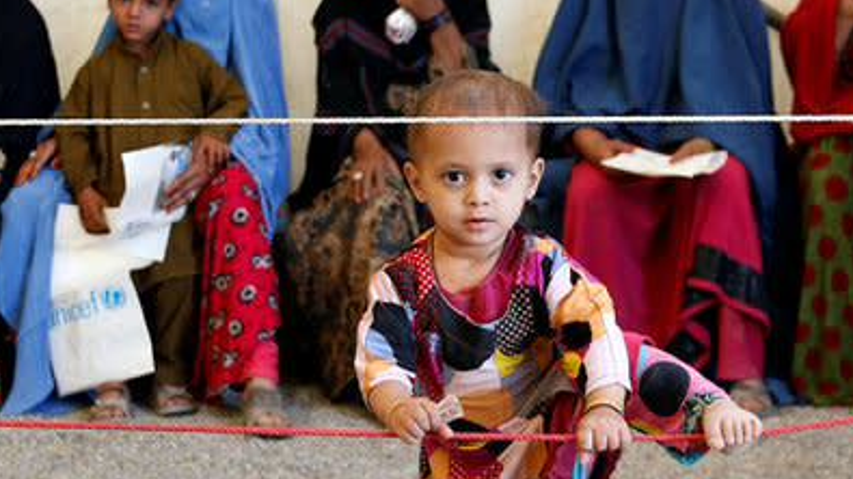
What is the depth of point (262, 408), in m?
3.590
